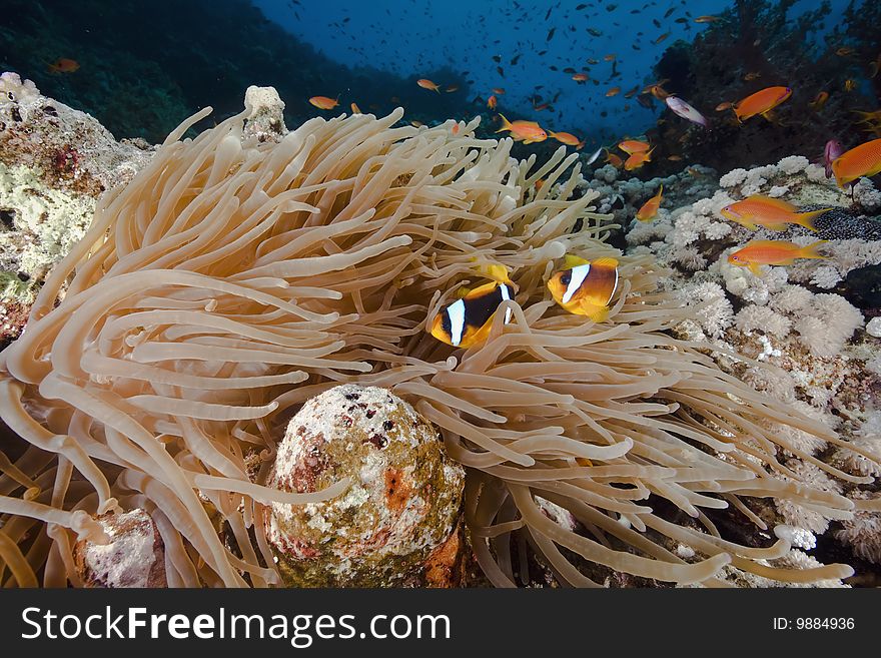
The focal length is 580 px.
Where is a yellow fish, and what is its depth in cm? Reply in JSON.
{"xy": [769, 213], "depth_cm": 49.4}
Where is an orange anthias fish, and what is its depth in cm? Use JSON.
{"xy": [772, 254], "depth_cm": 44.1}
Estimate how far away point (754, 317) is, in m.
0.41
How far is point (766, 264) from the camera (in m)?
0.46
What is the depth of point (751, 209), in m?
0.50
